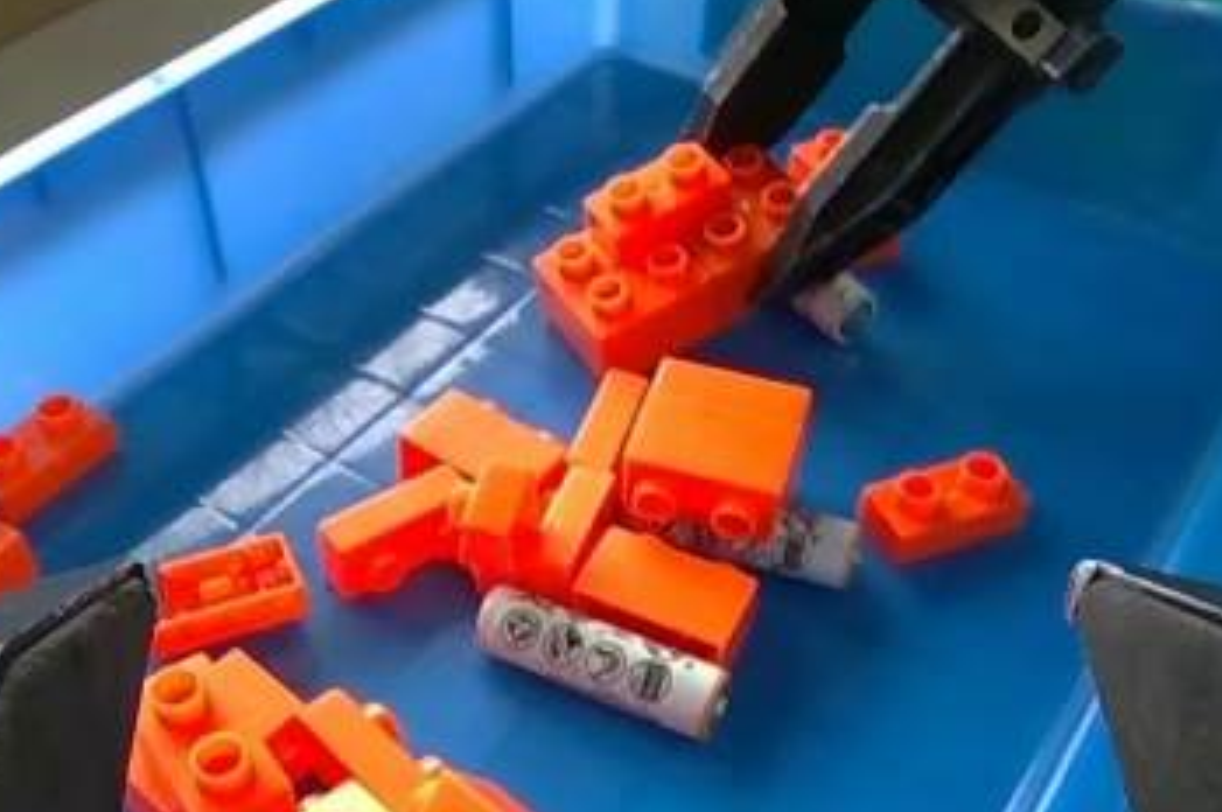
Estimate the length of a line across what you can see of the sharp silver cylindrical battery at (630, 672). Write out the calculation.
Physical span ≈ 4.4 cm
Endpoints: (481, 614), (722, 709)
Apparent span = √((722 - 481)² + (709 - 614)²) = 259 px
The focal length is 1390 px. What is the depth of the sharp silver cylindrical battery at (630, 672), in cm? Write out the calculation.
Depth = focal length × physical span / apparent span = 1390 × 4.4 / 259 = 23.6 cm
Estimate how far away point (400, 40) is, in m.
0.33
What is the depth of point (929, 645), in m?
0.25
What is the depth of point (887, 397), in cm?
29.4
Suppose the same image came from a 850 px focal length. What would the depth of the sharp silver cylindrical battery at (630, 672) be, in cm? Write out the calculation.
Depth = focal length × physical span / apparent span = 850 × 4.4 / 259 = 14.4 cm
